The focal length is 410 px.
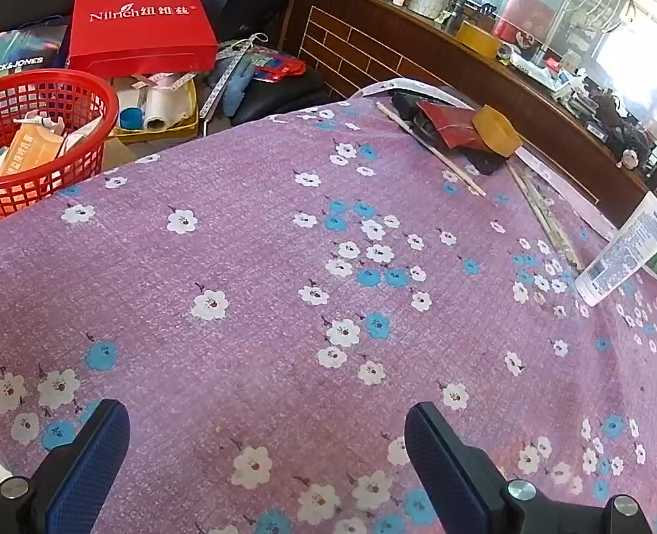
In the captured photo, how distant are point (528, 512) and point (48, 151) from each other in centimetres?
42.8

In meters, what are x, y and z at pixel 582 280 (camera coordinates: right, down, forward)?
(0.330, 0.011, 0.448)

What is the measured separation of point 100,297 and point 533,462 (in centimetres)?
34.8

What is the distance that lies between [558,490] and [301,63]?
1.167 metres

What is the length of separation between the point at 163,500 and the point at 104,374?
8.2cm

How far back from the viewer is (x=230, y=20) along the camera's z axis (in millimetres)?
1059

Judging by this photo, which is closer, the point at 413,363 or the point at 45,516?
the point at 45,516

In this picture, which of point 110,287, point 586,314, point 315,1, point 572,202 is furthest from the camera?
point 315,1

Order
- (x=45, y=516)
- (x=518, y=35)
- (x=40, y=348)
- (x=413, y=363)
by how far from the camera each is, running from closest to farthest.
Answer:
(x=45, y=516), (x=40, y=348), (x=413, y=363), (x=518, y=35)

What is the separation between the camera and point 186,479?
18.5cm

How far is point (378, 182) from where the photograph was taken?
1.414 ft

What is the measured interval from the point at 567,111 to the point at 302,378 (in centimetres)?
88.9

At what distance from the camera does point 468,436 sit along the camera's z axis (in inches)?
10.45

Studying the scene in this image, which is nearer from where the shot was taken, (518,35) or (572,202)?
(572,202)

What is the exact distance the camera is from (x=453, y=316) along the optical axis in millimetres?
339

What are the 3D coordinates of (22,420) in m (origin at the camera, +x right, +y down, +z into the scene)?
(-0.168, 0.085, 0.166)

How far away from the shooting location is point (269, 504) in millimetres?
195

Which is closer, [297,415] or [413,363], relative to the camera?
[297,415]

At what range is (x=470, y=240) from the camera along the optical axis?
0.421 m

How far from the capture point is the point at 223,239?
0.308 metres

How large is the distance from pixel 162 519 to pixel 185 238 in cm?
20.4

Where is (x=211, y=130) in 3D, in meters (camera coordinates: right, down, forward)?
(-0.260, -0.319, 0.866)

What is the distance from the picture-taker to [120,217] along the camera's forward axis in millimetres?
282
